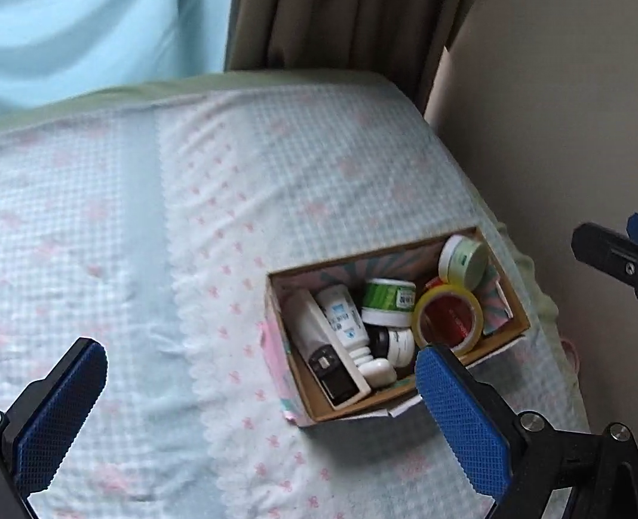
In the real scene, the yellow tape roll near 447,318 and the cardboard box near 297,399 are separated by 24.1 centimeters, point to point.
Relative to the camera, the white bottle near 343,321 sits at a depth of 46.3 centimeters.
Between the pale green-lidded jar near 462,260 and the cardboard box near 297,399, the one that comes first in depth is the cardboard box.
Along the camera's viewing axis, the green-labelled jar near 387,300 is 46.2 centimeters out.
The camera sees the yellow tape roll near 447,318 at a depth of 48.8 centimeters.
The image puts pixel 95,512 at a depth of 31.3 centimeters.
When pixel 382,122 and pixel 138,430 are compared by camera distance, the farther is pixel 382,122.
